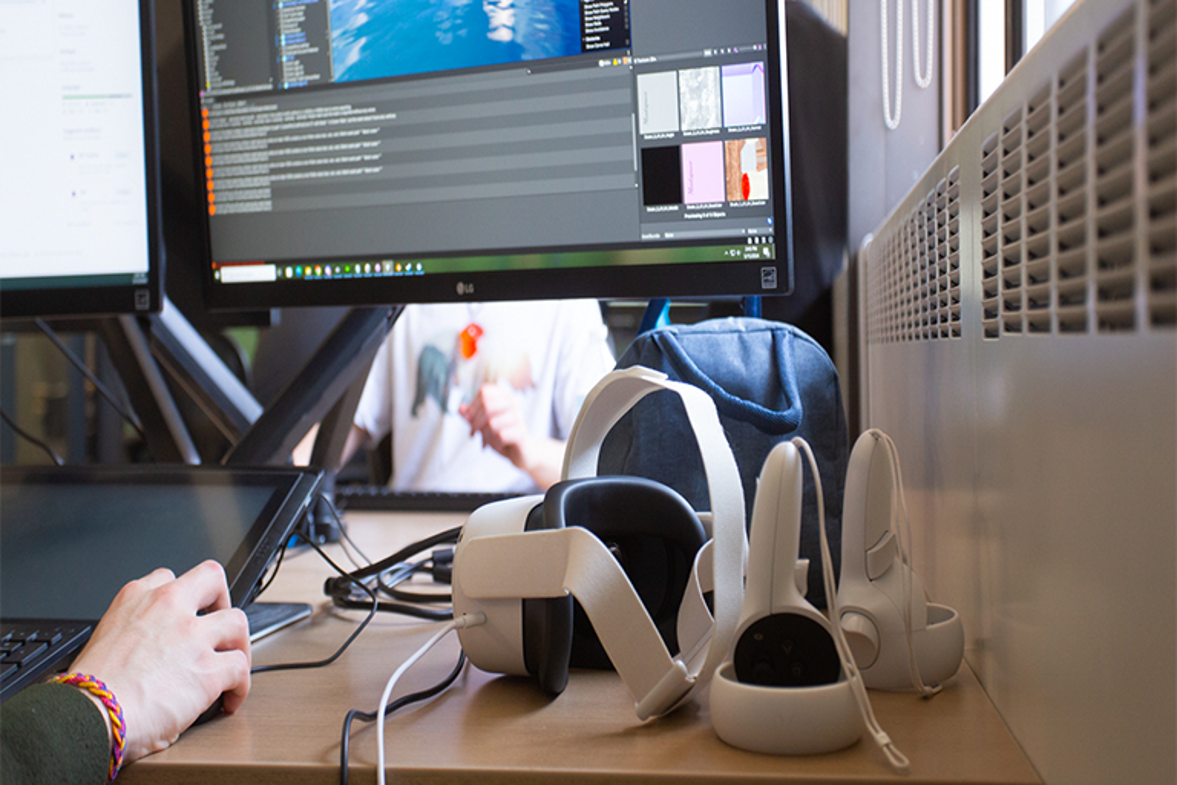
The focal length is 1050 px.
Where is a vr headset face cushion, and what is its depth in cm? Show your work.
Position in the image: (639, 552)
Opposite edges: (541, 684), (662, 485)
Apparent size = sqrt((662 - 541)^2 + (684 - 485)^2) = 233 px
Real size: about 12.5 cm
Depth = focal length * real size / apparent size = 1050 * 12.5 / 233 = 56.3 cm
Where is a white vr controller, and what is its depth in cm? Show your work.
Position in the image: (782, 638)
Opposite edges: (776, 448), (788, 752)
Apparent size = sqrt((788 - 776)^2 + (752 - 448)^2) = 304 px
Real size: about 13.6 cm
Depth = focal length * real size / apparent size = 1050 * 13.6 / 304 = 47.0 cm
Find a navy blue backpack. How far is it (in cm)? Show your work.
Position in the image: (751, 416)
Opposite edges: (626, 351), (843, 477)
Apparent size = sqrt((843 - 626)^2 + (477 - 351)^2) = 251 px
Real size: about 15.5 cm
Depth = focal length * real size / apparent size = 1050 * 15.5 / 251 = 64.8 cm
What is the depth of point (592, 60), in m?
0.78
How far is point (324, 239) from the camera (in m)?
0.84
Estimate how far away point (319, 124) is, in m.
0.83
